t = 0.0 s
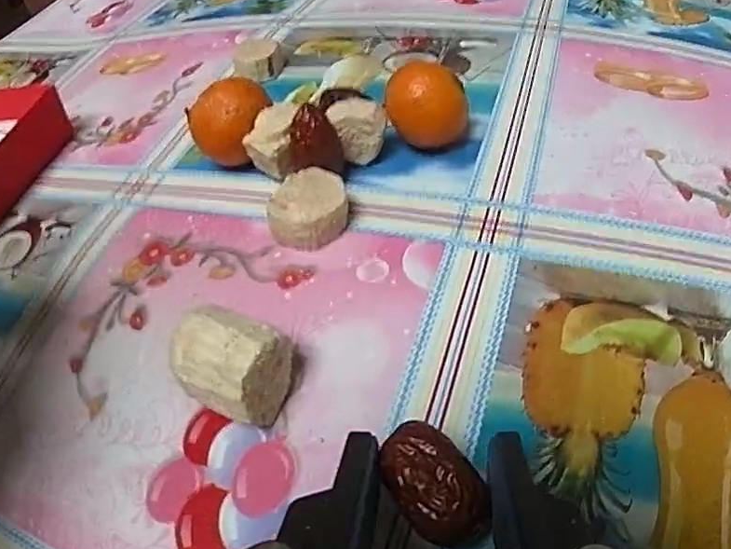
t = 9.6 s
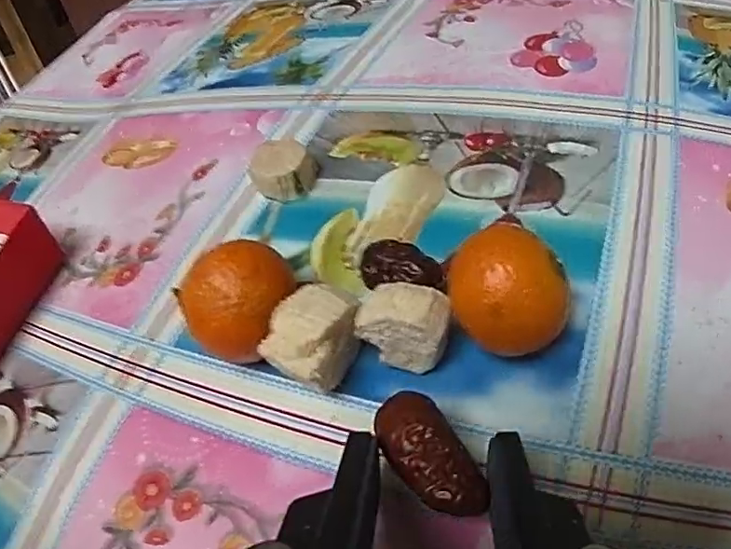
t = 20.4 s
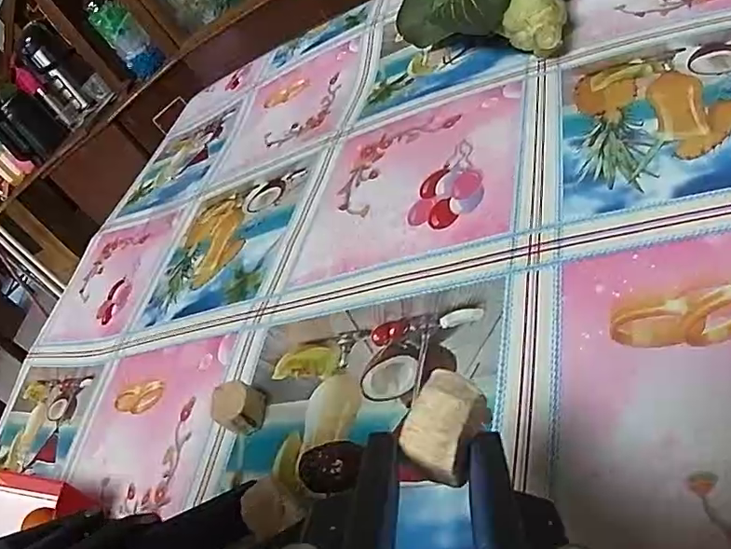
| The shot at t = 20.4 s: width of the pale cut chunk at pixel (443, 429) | 1.4 cm |
